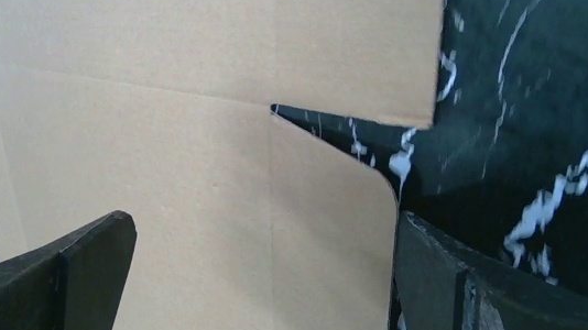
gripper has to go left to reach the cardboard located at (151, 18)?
Yes.
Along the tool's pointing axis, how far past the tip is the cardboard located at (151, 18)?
9 cm.
